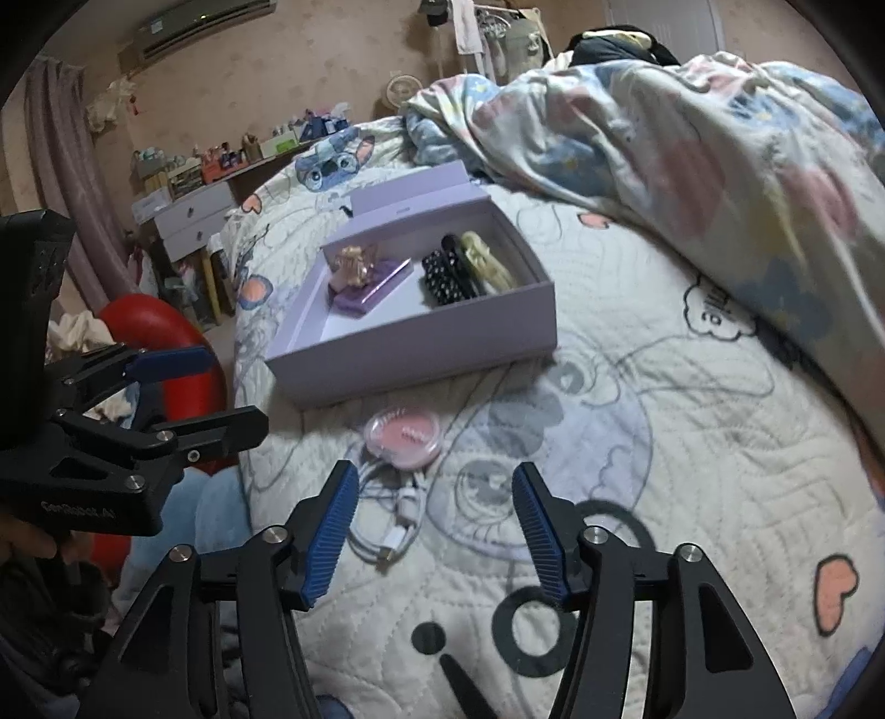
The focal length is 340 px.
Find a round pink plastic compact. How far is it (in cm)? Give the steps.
Pixel: (402, 434)
Edge pixels: (363, 438), (440, 442)
Size in pixels = sqrt((440 - 363)**2 + (442 - 438)**2) = 77 px
True size ~ 5.4 cm
Distance = focal length * true size / size in pixels = 340 * 5.4 / 77 = 23.8 cm
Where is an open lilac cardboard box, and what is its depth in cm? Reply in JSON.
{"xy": [421, 338], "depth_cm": 23.3}
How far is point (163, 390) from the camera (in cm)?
61.8
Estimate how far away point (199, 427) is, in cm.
10.7
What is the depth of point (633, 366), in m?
0.235
